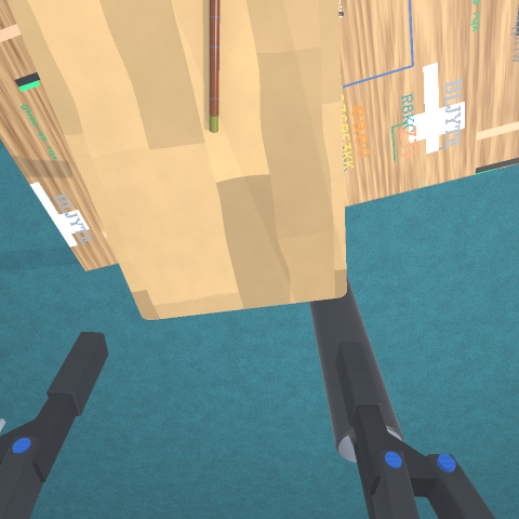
* **the pen at (213,63) depth along approach from the jaw tips:** 190 millimeters.
* **the point at (489,163) offset from gripper (L/R):** 205 millimeters to the right.
* **the point at (489,163) forward offset from fingertips along the gripper's axis:** 202 millimeters.
* **TCP advance needed to reach the point at (373,71):** 199 millimeters.
